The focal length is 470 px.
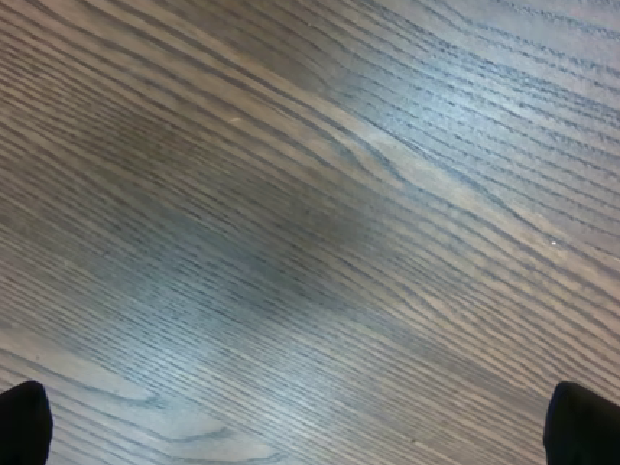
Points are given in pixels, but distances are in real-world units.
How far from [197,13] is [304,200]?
0.085 metres

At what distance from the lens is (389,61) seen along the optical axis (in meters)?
0.188

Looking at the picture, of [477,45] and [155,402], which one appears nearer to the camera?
[477,45]

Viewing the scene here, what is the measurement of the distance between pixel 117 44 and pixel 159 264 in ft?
0.310

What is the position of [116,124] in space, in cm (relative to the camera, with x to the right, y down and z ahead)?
(-8.2, -4.5, 19.5)

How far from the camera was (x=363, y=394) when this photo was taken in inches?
9.04

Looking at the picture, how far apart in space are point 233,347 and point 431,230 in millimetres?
107

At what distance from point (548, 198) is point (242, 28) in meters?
0.145

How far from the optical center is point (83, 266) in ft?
0.697

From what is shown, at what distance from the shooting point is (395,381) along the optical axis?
227mm

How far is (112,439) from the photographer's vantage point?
0.785 feet

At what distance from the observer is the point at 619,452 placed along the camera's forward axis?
0.227ft

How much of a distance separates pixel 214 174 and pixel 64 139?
6.6cm

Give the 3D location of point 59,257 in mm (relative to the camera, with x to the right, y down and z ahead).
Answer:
(-116, 12, 211)

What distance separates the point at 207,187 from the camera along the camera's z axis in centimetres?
20.2

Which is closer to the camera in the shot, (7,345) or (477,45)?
(477,45)

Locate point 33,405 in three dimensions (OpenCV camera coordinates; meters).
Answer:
(-0.054, 0.034, 0.089)

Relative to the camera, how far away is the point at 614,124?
0.637 ft

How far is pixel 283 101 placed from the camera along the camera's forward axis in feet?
0.629

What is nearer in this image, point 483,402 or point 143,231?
point 143,231

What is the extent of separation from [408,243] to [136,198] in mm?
121
